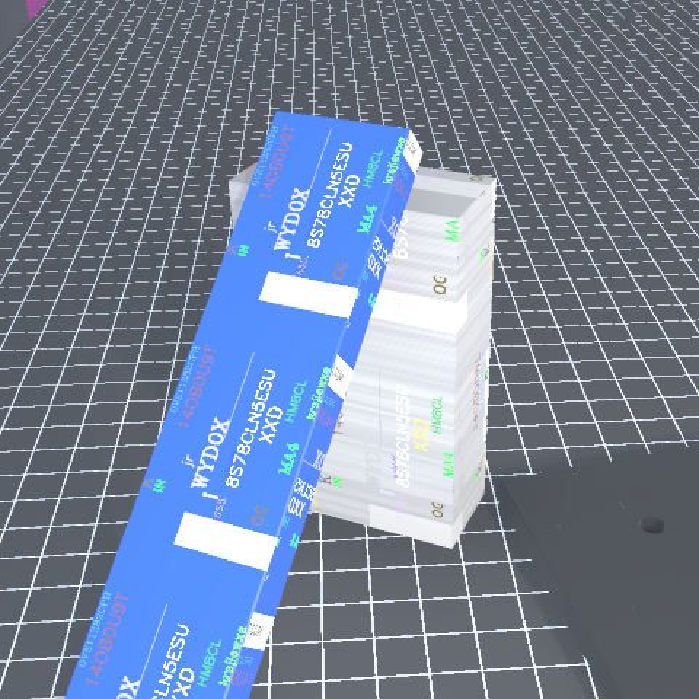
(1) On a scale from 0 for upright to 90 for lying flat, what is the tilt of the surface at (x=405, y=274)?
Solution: 0°.
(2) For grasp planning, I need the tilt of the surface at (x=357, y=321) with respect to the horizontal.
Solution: 90°.
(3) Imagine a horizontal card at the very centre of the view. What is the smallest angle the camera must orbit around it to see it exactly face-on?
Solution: 60°.
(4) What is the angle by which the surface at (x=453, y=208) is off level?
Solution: 1°.
